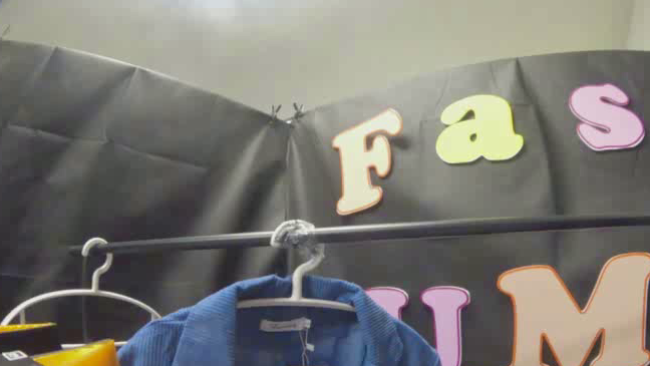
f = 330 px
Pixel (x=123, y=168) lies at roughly 34.3 in from the camera.
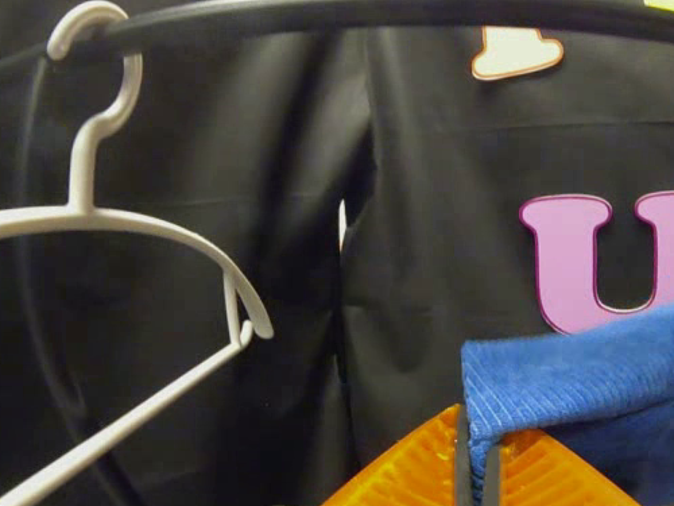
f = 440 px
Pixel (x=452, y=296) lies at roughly 27.8 in from the camera.
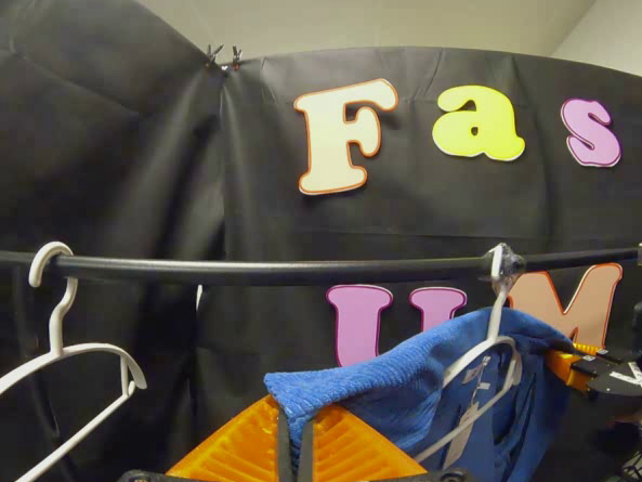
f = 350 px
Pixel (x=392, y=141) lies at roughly 29.9 in from the camera.
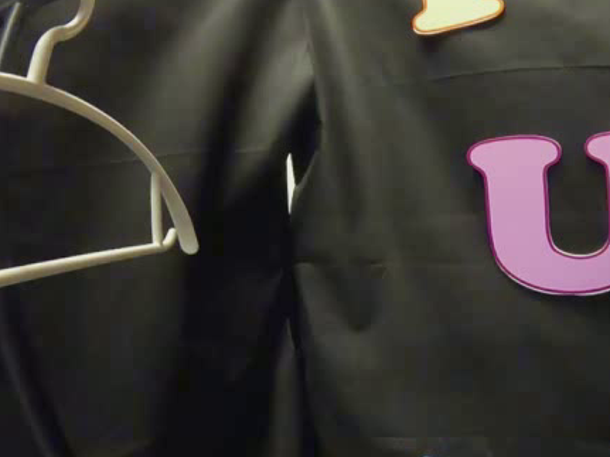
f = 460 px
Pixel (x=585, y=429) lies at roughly 22.8 in from the camera.
